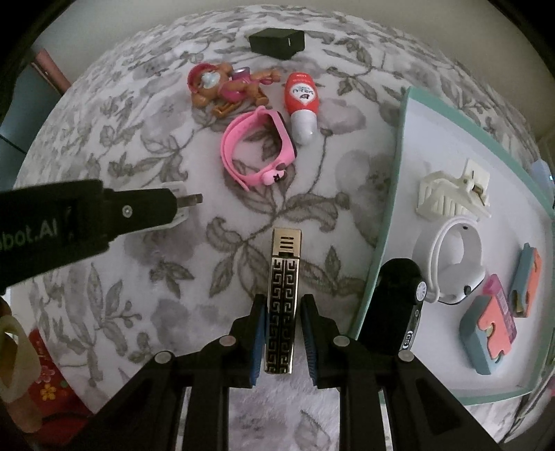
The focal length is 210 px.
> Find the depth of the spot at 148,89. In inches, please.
7.1 inches
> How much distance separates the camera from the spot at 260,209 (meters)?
0.139 meters
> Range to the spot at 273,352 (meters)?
0.108 meters
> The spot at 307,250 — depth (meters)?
0.133 meters
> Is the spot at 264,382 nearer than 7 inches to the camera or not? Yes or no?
yes
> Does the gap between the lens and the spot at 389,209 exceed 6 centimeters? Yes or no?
yes
